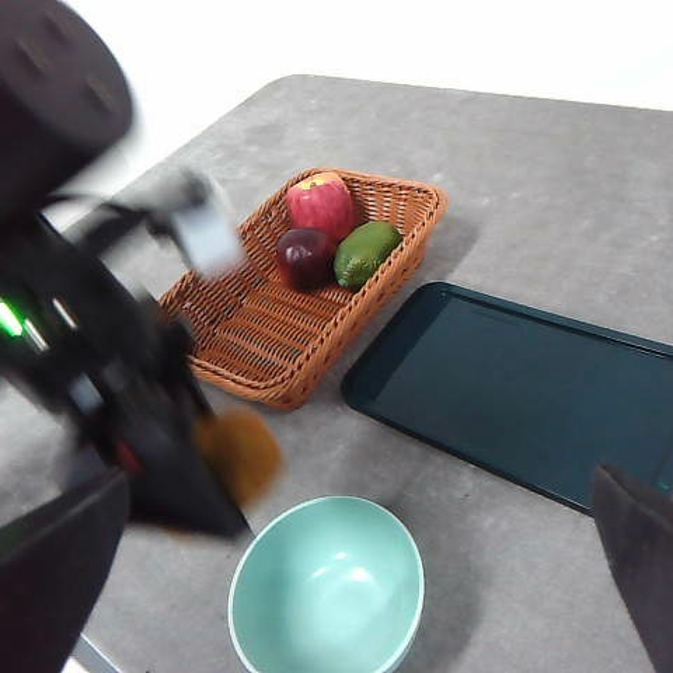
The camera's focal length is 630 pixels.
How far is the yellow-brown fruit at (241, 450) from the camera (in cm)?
31.2
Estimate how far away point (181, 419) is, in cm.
27.6
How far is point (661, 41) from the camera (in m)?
0.71
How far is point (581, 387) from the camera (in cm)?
49.9
